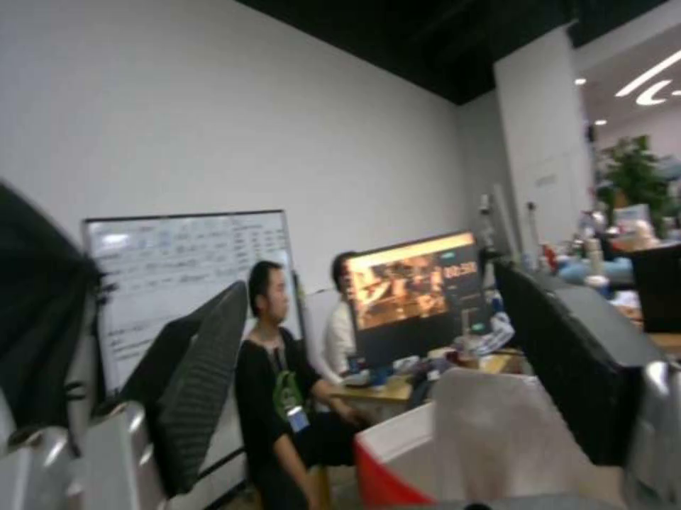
[request] Between pixel 54,384 and pixel 333,129, what's closest to the camera?
[reply] Pixel 54,384 is closer to the camera.
[request] Tell me if pixel 198,265 is nearer to the camera than 1 m. Yes or no?
[reply] No.
[request] Tell me the distance from the viewpoint to pixel 472,143.
[reply] Somewhere near 5.72 m.
[request] So how far away from us is pixel 191,129 in this picture?
[reply] I'd say 2.61 m.
[request] distance camera pixel 200,275
[reply] 2.40 m from the camera.
[request] Taking 8 m as the threshold, is pixel 306,49 beyond it from the camera? Yes or no?
[reply] No.
[request] Distance of pixel 306,49 relative to pixel 333,129?
[reply] I get 0.68 m.
